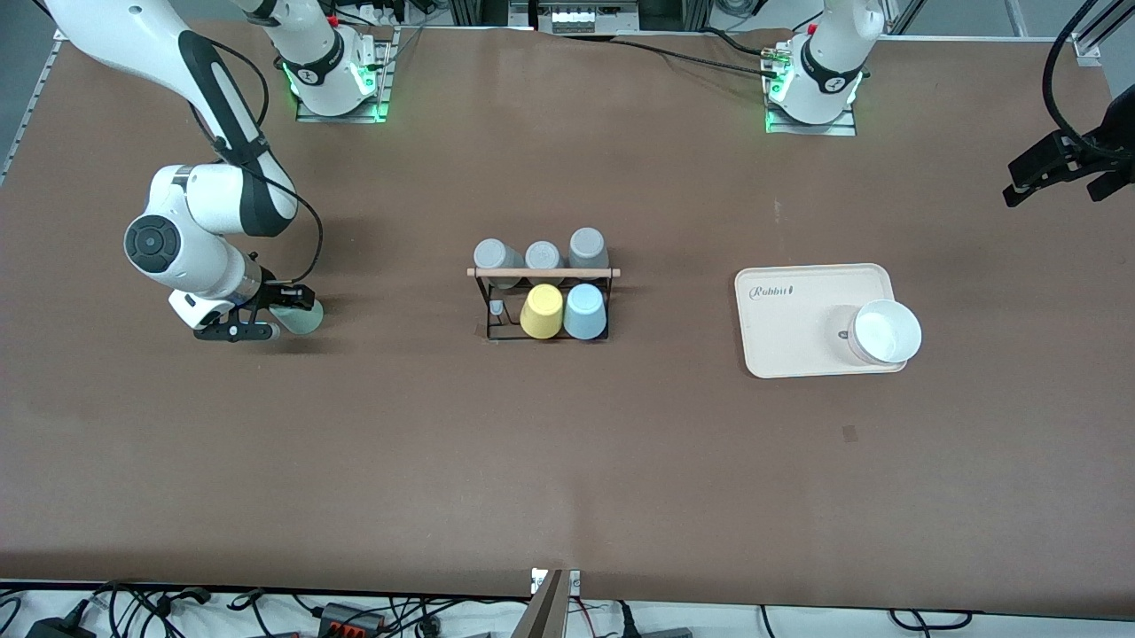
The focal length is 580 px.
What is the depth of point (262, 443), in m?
1.040
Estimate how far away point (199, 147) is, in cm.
124.8
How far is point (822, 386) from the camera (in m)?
1.075
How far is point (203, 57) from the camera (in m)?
0.678
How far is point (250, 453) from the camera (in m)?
1.036
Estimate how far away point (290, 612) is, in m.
0.963
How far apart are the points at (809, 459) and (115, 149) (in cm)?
154.8
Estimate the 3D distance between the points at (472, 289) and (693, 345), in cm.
44.5
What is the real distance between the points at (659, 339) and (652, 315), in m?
0.050
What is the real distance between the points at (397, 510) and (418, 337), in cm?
31.7
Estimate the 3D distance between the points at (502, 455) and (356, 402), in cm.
28.8
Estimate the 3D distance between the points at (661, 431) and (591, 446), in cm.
13.0
